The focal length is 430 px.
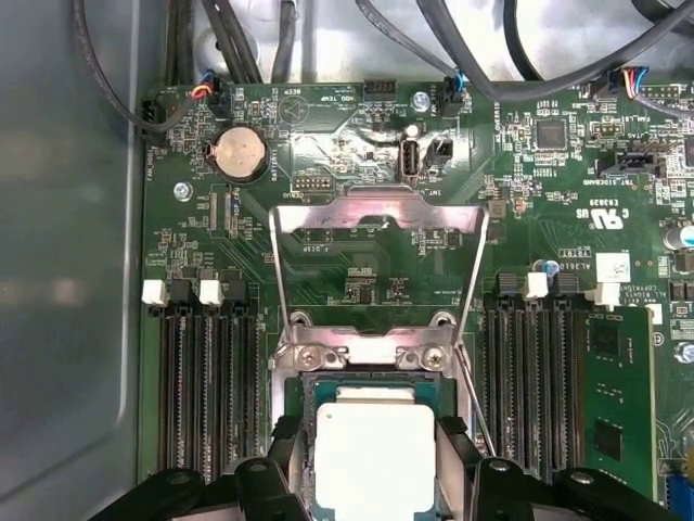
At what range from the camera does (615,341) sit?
5.58 inches

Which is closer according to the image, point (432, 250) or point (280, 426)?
point (280, 426)

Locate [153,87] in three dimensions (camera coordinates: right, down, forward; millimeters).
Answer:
(-80, -74, 178)

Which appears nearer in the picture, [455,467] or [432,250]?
[455,467]

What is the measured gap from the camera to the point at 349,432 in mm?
149

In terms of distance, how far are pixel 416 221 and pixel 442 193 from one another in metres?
0.01

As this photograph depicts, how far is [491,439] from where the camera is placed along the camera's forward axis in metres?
0.16

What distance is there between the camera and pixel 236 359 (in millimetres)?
164

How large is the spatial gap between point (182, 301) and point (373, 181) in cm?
8.4

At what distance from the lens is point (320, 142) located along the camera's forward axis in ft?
0.56

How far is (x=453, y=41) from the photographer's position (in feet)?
0.44

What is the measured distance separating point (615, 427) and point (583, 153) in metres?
0.10

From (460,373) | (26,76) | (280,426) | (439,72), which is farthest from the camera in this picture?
(439,72)

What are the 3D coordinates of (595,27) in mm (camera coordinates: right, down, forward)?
(109, -103, 185)

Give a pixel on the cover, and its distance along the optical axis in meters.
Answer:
[380, 206], 0.167 meters

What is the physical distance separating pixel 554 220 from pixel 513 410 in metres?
0.07

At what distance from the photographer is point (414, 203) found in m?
0.17

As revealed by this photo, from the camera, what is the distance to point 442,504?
16.2cm
